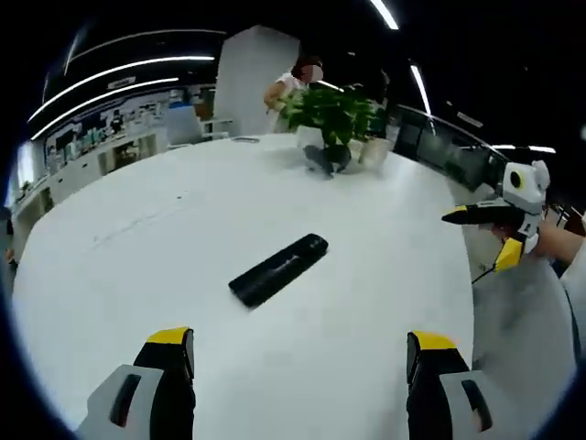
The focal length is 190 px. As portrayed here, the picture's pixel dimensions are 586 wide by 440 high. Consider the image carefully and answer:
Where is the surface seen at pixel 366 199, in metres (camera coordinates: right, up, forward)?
(0.165, 0.093, 0.474)

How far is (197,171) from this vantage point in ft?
1.61

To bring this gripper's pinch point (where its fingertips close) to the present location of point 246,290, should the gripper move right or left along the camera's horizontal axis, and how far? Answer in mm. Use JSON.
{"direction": "left", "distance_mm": 60}

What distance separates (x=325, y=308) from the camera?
214 millimetres

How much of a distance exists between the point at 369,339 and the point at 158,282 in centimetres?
26.7

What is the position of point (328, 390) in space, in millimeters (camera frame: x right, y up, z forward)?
(24, -144, 137)

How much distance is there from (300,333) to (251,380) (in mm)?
73

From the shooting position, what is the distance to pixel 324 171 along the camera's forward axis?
0.56 meters

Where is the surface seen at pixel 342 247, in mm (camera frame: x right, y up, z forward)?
(65, -18, 308)

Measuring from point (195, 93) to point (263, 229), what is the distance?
476.7 centimetres

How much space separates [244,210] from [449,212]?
65.6cm

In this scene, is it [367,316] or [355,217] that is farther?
[355,217]

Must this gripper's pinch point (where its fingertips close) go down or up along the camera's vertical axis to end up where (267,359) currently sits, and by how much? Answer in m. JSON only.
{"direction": "down", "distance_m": 0.068}

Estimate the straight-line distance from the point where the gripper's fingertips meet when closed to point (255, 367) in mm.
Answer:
87

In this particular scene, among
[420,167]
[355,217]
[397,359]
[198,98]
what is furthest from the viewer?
[198,98]

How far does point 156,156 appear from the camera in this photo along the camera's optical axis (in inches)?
24.76

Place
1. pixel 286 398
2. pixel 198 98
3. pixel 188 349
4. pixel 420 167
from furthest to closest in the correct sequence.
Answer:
pixel 198 98
pixel 420 167
pixel 286 398
pixel 188 349

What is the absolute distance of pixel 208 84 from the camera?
292.2cm

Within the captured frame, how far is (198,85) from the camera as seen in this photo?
113.88 inches

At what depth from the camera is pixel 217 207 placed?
35.0 cm

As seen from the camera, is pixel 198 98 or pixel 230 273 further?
pixel 198 98

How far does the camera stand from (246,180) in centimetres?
46.9

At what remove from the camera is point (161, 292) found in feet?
0.61

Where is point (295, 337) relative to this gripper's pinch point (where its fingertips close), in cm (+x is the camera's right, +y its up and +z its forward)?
(-0.5, -5.4, 5.6)

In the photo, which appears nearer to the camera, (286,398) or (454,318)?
(286,398)

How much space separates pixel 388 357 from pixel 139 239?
40.3 cm

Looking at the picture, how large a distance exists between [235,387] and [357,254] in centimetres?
24.9
